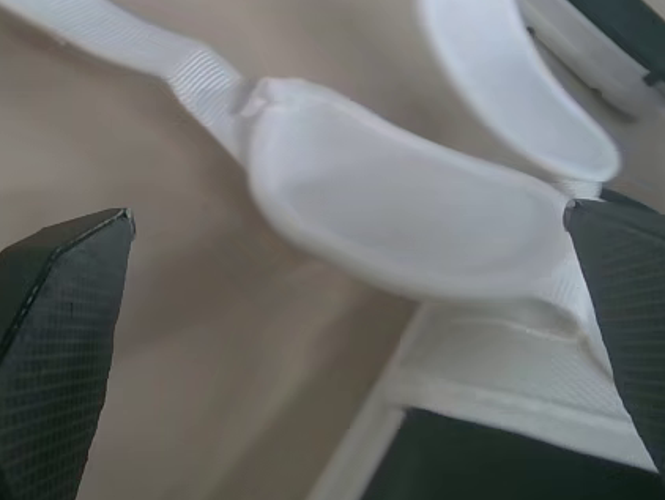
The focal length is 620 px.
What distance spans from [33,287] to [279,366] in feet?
0.239

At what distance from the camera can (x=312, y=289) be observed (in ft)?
0.469

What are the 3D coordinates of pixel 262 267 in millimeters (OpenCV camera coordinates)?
(-16, 4, 139)

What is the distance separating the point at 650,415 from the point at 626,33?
0.264 m

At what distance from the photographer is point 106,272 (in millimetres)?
86

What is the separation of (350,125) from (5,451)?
0.346ft

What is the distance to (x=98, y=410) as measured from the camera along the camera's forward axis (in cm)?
8.3

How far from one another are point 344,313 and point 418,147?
43mm

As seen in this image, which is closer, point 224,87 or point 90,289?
point 90,289

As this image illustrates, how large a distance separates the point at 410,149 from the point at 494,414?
64 millimetres

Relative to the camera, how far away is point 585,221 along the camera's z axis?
0.096 m

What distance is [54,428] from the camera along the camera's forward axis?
0.070m

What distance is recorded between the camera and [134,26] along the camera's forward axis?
139mm

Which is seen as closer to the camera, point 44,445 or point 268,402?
point 44,445

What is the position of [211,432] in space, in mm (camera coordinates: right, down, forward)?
(-23, 35, 120)

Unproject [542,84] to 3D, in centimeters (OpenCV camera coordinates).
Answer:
(5.9, -4.6, 17.3)

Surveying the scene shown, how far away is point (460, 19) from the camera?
6.46 inches

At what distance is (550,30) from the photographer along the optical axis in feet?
0.986

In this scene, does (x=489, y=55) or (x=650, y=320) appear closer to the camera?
(x=650, y=320)

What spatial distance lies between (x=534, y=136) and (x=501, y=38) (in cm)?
3.4

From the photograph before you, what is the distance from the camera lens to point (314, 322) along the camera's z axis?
0.459 feet
